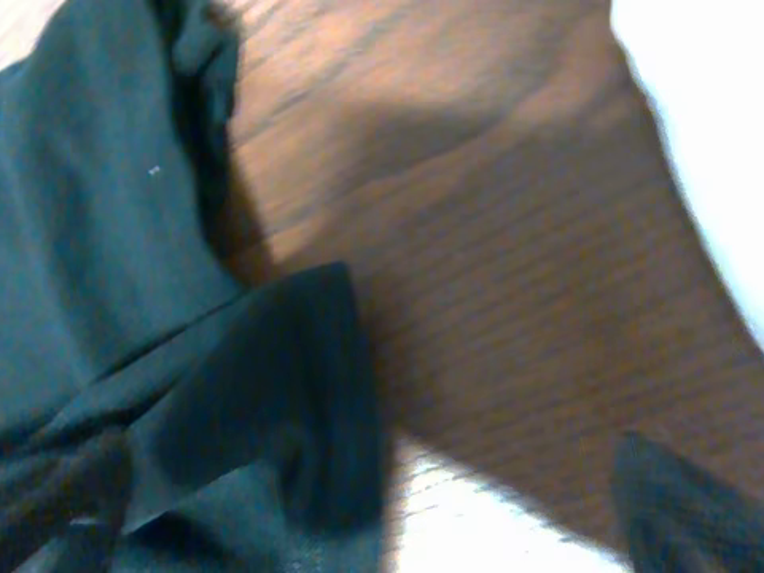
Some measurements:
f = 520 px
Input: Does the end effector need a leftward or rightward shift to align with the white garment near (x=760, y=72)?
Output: Right!
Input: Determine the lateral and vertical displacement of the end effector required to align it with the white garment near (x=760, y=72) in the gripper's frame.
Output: Shift 2.7 inches to the right and 2.7 inches up.
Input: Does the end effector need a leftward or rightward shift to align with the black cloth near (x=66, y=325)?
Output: Left!
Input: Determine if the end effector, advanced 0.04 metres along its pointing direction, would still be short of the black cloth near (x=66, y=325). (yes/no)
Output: Yes
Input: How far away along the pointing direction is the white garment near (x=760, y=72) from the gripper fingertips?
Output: The white garment near (x=760, y=72): 1.1 inches.
